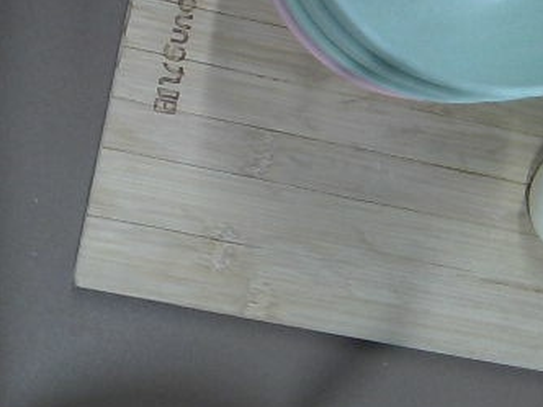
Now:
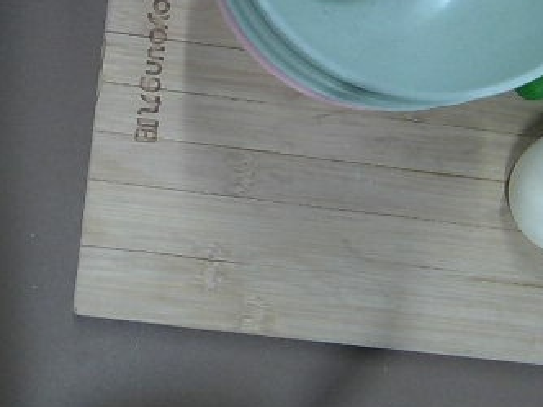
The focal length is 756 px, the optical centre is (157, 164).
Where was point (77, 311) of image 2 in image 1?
[78, 282]
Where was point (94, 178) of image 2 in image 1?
[107, 147]
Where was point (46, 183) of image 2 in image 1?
[55, 148]
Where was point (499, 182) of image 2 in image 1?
[521, 184]
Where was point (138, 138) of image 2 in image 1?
[157, 108]
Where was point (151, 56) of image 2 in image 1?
[178, 24]
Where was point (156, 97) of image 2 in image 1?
[179, 67]
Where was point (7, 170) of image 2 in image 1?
[15, 131]
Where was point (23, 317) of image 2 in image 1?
[20, 284]
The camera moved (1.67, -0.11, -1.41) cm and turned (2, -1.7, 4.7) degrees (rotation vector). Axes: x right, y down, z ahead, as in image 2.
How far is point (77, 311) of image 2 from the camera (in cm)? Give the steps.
Same point in image 1: (78, 282)
Lens distortion: small
Without the rotation = (78, 282) rotated by (-2, 1.7, -4.7) degrees = (111, 314)
Disparity in x = 111 − 77 = 34 px
Pixels from centre = 111 − 157 = -46 px
Depth = (focal length × move right − pixels from centre × move ahead) ÷ disparity = (756 × 1.67 − (-46) × (-1.41)) ÷ 34 = (1262.52 − 64.86) ÷ 34 = 1197.66 ÷ 34 = 35.2 cm
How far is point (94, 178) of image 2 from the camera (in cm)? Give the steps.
Same point in image 1: (107, 147)
Lens distortion: small
Without the rotation = (107, 147) rotated by (-2, 1.7, -4.7) degrees = (129, 177)
Disparity in x = 129 − 94 = 35 px
Pixels from centre = 129 − 157 = -28 px
Depth = (focal length × move right − pixels from centre × move ahead) ÷ disparity = (756 × 1.67 − (-28) × (-1.41)) ÷ 35 = (1262.52 − 39.48) ÷ 35 = 1223.04 ÷ 35 = 34.9 cm
